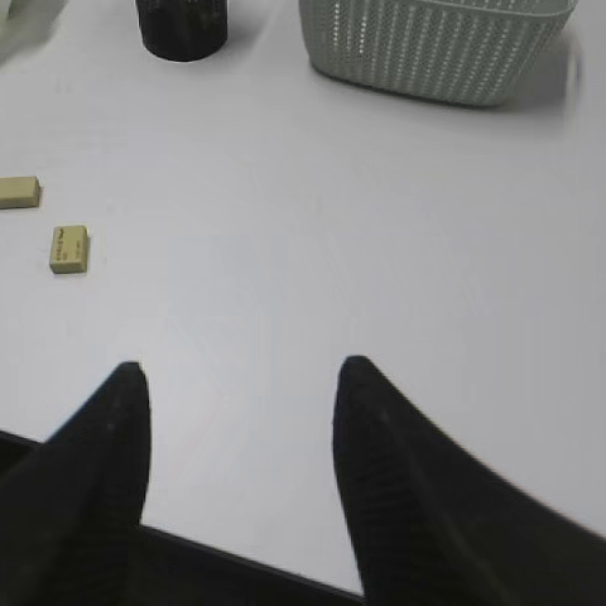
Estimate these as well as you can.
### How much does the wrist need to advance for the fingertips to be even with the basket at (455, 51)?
Close to 36.3 centimetres.

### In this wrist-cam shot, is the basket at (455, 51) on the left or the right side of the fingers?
The basket at (455, 51)? right.

